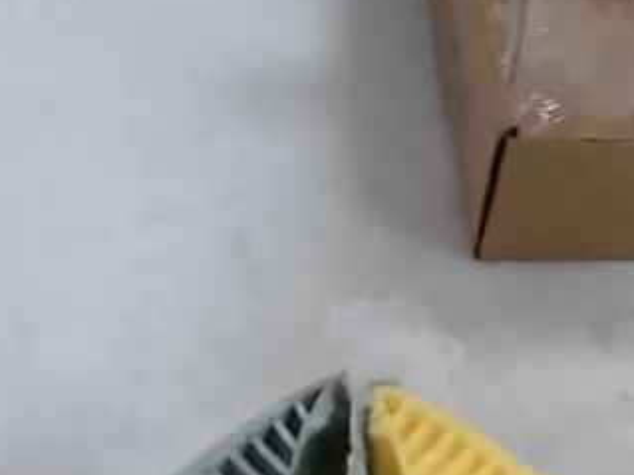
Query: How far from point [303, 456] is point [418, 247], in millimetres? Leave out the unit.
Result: 148
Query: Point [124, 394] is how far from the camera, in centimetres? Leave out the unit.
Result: 22.4
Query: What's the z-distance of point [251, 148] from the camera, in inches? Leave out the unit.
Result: 10.9
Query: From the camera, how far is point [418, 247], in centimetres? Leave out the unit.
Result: 25.5
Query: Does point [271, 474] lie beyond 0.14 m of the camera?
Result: no
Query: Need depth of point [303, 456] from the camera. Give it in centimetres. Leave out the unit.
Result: 11.2
